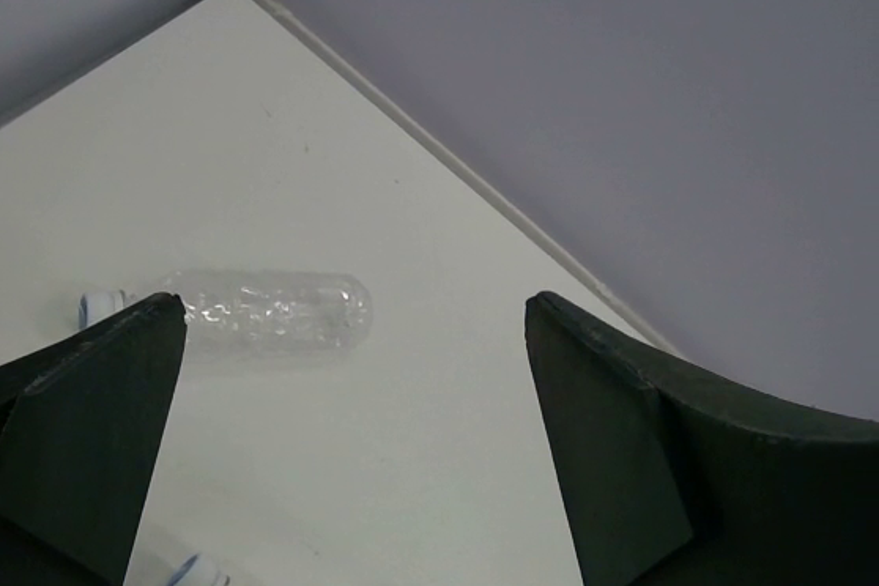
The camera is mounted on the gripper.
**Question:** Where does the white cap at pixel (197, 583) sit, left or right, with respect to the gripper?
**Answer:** left

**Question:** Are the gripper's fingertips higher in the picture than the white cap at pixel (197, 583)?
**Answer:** yes

